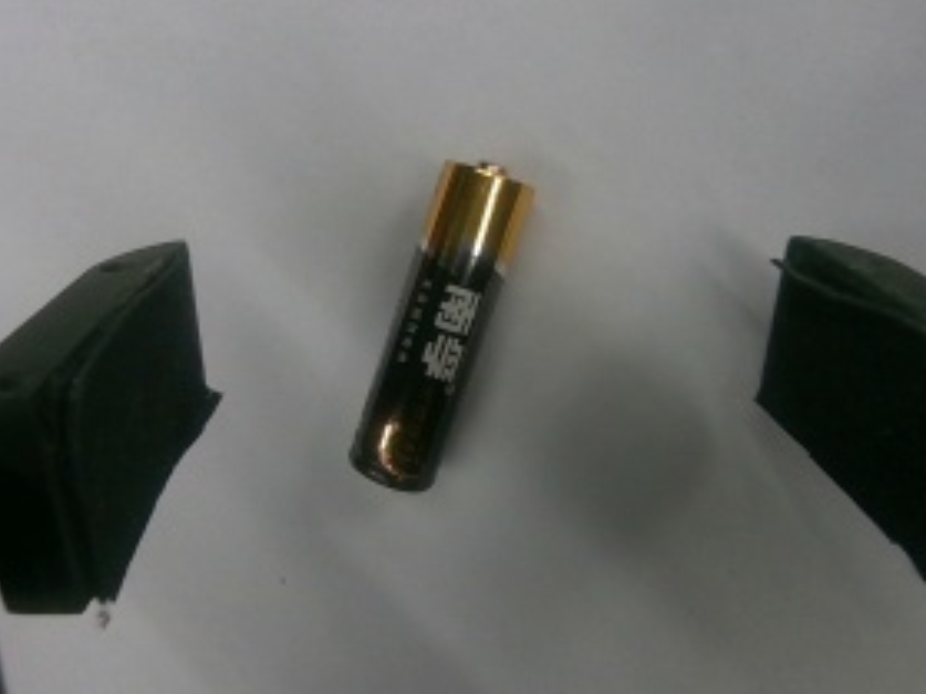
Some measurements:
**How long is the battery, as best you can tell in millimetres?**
About 49 millimetres.

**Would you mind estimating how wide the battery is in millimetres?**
It measures about 12 millimetres.

